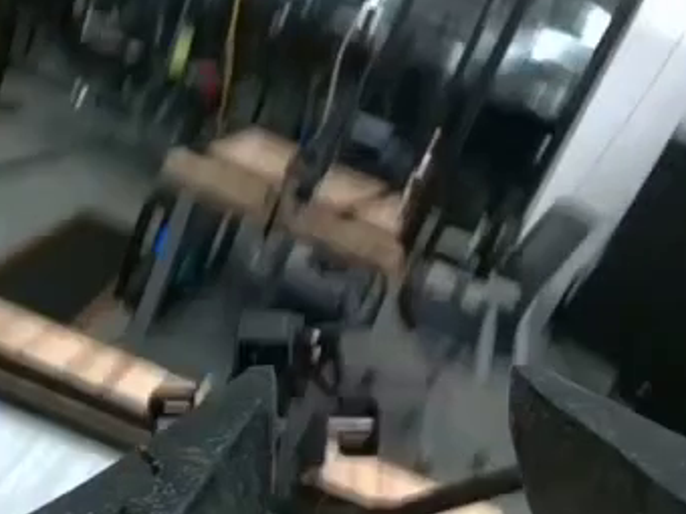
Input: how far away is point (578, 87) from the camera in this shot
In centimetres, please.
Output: 358.4 centimetres
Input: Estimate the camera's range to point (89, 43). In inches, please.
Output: 150.2 inches
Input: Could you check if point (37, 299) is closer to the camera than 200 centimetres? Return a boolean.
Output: false
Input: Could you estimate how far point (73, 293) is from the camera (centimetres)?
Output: 256.7 centimetres
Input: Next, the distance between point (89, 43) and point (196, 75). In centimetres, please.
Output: 68.5 centimetres
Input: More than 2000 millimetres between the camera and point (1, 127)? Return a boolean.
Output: true
